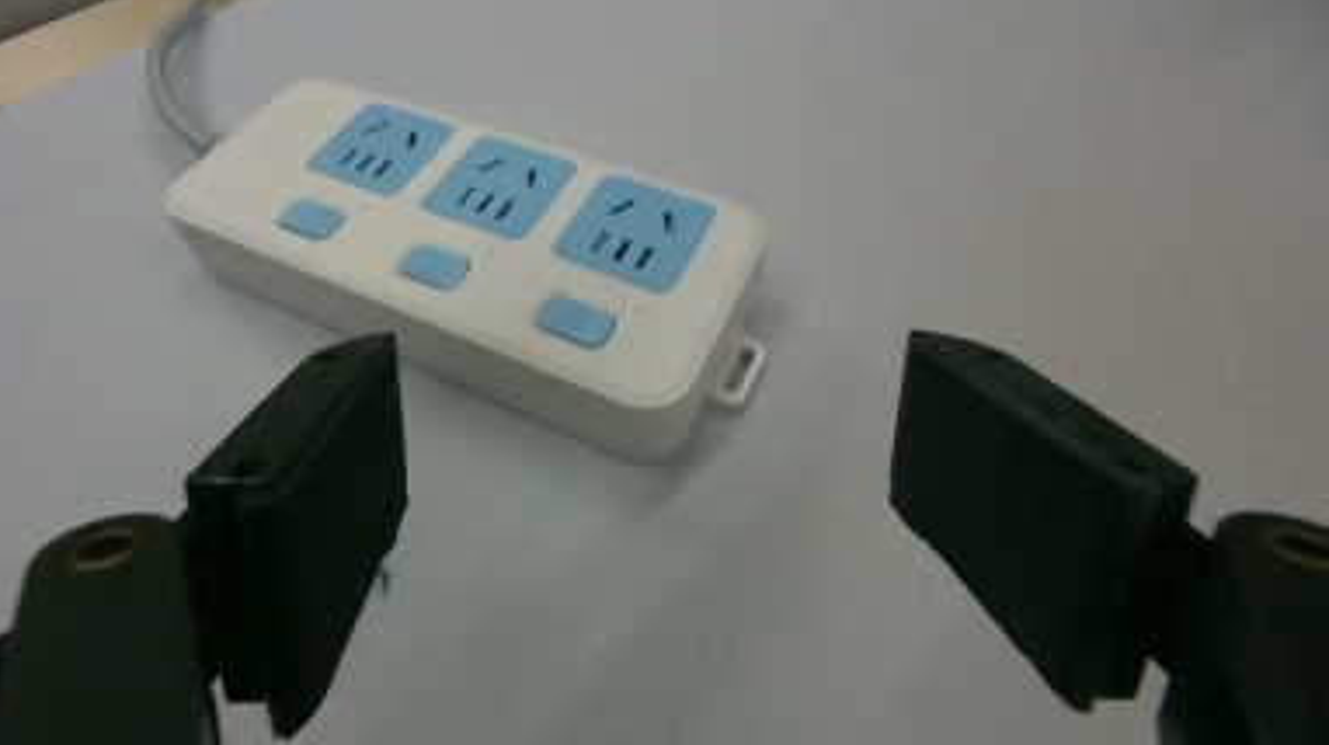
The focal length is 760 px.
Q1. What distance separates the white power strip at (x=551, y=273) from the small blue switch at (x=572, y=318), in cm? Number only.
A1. 1.6

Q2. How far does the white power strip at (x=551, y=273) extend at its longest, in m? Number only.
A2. 0.177

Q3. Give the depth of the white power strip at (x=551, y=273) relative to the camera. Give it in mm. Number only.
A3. 193

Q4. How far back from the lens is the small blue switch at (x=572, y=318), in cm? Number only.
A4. 18.4

